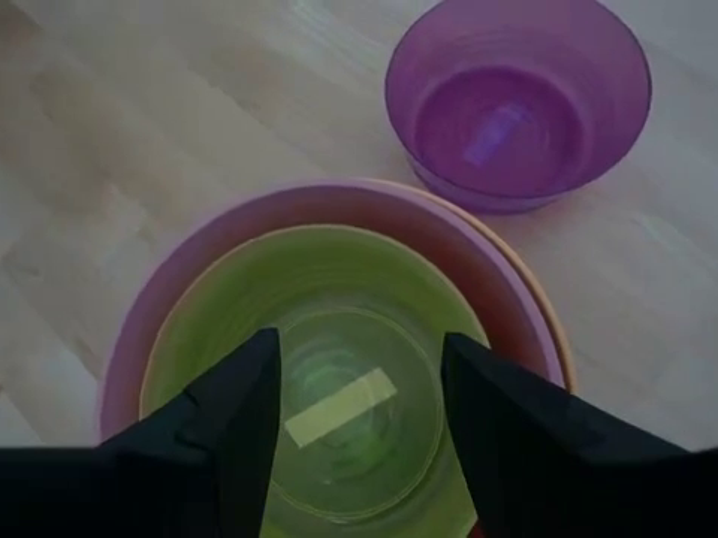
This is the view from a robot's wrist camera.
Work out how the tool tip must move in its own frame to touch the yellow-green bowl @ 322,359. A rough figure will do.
About 5 millimeters left, 43 millimeters down and 70 millimeters forward.
